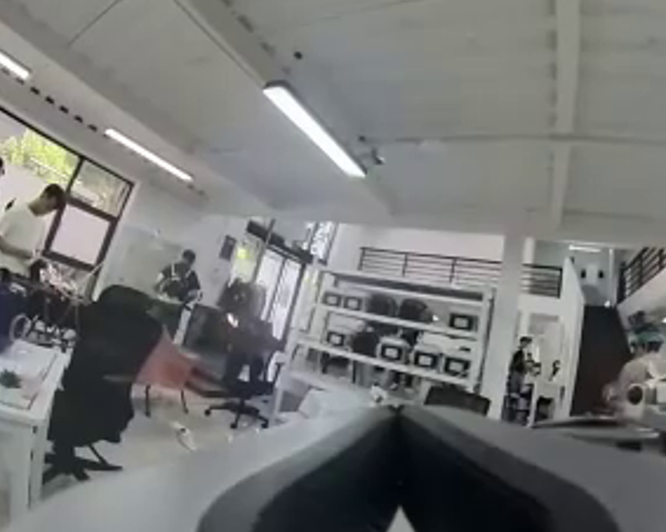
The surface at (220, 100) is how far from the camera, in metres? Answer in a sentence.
From where the picture was taken, the surface at (220, 100) is about 3.05m away.
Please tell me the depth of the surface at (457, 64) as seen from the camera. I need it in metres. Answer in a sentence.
Seen from the camera, the surface at (457, 64) lies at a depth of 1.90m.
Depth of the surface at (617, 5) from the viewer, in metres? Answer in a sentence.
The distance between the lens and the surface at (617, 5) is 1.09m.
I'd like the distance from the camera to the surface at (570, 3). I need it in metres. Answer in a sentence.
Measured from the camera, the surface at (570, 3) is 1.05m away.
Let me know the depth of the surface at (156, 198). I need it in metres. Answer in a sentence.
The surface at (156, 198) appears at a camera distance of 5.03m.
